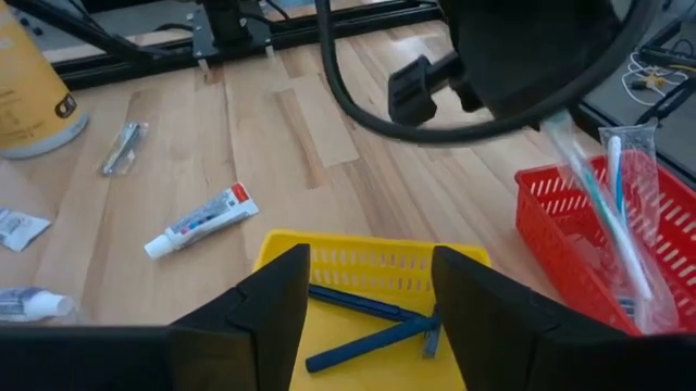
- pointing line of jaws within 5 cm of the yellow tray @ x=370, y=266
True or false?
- False
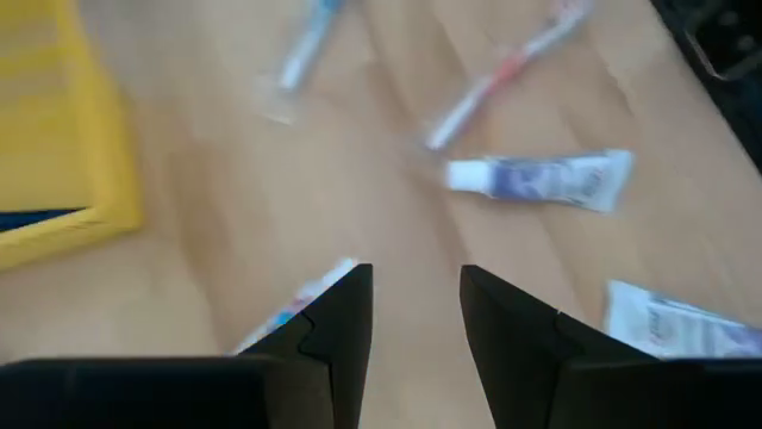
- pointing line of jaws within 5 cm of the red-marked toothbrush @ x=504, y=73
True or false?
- False
